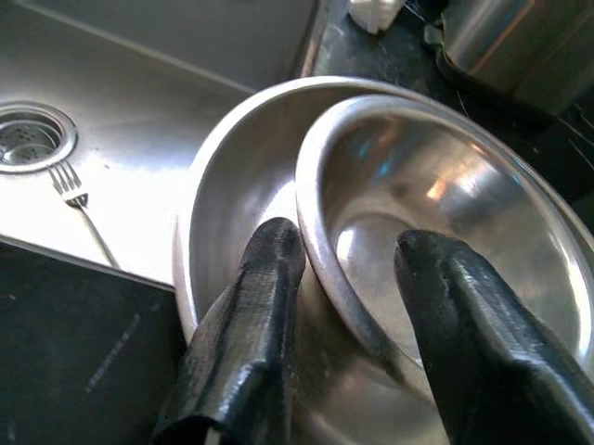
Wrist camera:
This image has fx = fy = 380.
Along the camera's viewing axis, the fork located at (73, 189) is 391 millimetres out.
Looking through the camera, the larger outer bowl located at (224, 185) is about 126 millimetres away.
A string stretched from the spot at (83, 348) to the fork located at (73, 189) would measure 348 millimetres.
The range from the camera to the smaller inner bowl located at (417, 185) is 169 millimetres.
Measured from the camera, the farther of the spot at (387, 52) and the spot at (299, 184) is the spot at (387, 52).
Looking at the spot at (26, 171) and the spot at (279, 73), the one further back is the spot at (279, 73).
